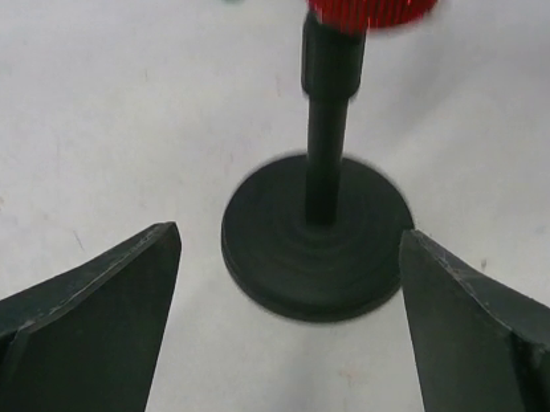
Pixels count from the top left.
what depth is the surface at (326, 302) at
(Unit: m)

0.263 m

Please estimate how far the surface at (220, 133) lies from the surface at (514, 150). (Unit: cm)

19.8 cm

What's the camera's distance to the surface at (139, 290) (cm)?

12.3 cm

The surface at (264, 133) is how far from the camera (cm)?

35.1 cm

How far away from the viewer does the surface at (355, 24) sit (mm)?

136 mm

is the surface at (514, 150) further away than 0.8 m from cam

No

